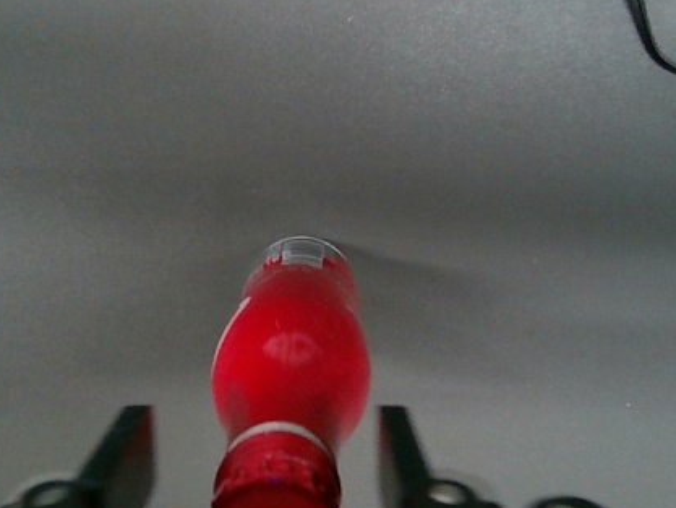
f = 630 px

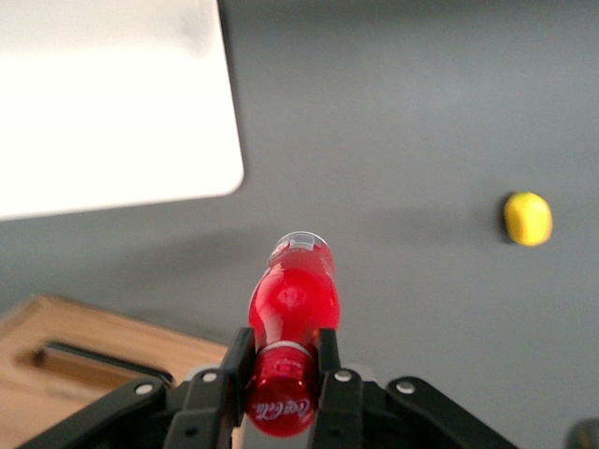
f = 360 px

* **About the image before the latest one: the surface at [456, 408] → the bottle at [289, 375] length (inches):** 7.2
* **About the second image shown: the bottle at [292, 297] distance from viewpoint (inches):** 6.6
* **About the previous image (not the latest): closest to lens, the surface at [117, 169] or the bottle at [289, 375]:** bottle at [289, 375]
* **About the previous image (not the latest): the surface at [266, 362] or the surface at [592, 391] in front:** surface at [266, 362]
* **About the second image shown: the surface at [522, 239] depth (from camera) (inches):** 20.3
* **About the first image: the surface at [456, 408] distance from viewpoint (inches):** 12.7
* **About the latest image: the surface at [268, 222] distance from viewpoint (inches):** 20.5
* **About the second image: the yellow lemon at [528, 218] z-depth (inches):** 19.6
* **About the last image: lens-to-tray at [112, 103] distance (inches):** 18.0
